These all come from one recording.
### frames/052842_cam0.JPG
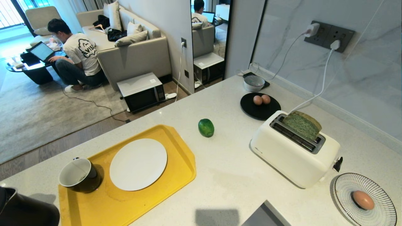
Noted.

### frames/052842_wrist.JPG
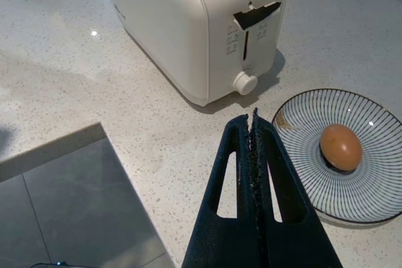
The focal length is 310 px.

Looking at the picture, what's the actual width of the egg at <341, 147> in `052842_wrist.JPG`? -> about 1.7 inches
